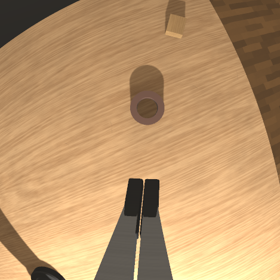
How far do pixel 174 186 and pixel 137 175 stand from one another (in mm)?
66

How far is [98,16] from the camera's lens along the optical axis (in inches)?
11.89

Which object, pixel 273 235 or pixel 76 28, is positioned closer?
pixel 76 28

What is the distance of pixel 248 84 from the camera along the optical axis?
309mm

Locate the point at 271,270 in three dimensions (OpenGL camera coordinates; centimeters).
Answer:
(32.4, -33.8, -35.2)

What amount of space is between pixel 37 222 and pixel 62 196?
0.305 ft

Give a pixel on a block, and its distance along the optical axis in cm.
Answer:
(175, 26), 28.6 cm

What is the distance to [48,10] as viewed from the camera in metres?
0.584

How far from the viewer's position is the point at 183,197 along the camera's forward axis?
0.332m

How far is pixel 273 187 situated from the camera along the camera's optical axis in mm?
328

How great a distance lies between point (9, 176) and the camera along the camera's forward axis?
1.099 ft

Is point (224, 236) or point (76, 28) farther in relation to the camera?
point (224, 236)

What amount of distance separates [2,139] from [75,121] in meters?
0.165

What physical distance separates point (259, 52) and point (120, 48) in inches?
50.67

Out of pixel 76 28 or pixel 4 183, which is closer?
pixel 76 28

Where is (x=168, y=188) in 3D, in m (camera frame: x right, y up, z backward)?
(0.048, -0.083, -0.331)

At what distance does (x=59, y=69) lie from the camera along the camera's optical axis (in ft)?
1.027

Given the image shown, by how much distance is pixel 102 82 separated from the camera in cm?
31.4
